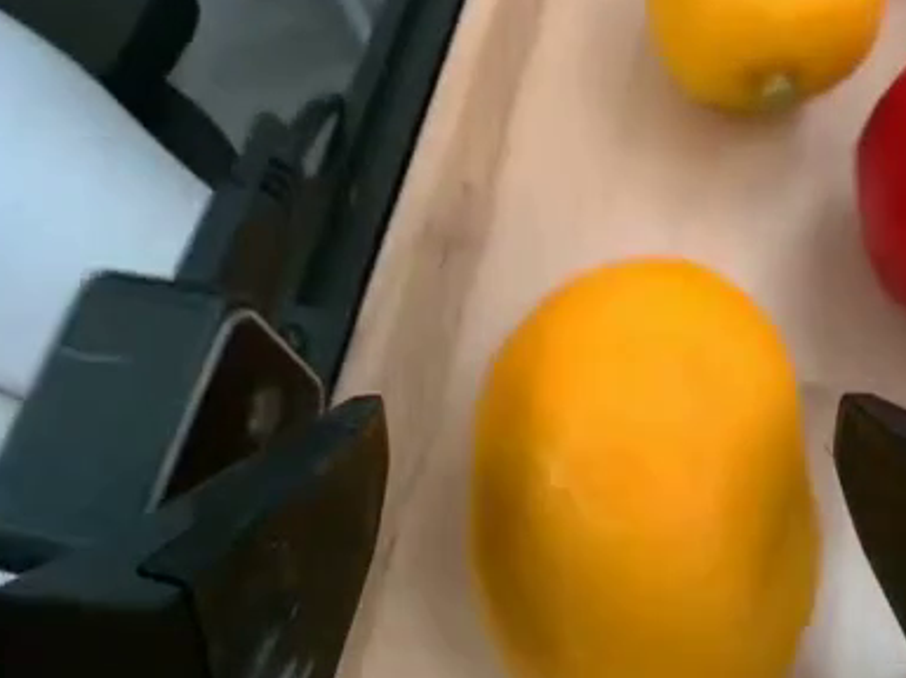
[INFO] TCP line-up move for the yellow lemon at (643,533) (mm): right: 3 / down: 11
